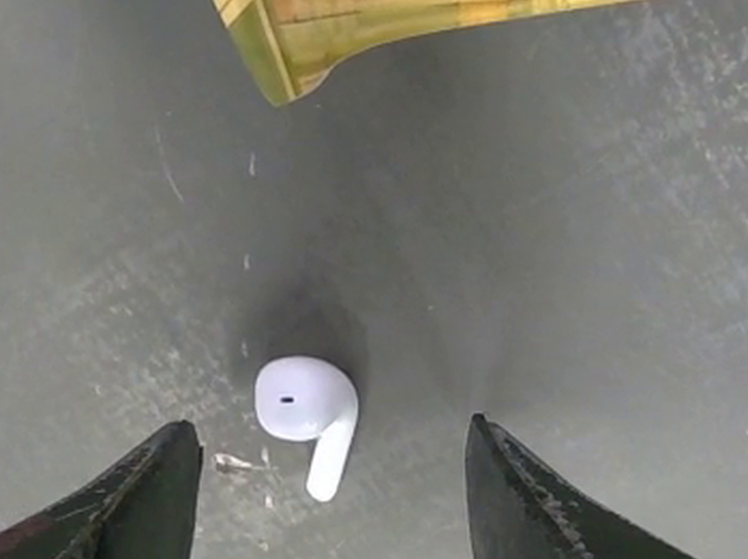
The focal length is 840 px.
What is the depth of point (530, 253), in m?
0.143
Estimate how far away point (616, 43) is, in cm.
12.8
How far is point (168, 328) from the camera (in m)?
0.159
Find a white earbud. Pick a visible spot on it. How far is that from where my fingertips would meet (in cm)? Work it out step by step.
Where the fingertips would meet: at (332, 438), depth ≈ 14.9 cm
White earbud: at (303, 393), depth ≈ 14.7 cm
Ahead = object depth − fingertip depth = 14.7 − 14.9 = -0.2 cm
Right of the fingertips ≈ -0.5 cm
Down from the fingertips ≈ -0.8 cm
Distance = √(ahead² + right² + down²) = √((-0.2)² + (-0.5)² + (-0.8)²) = 1.0 cm
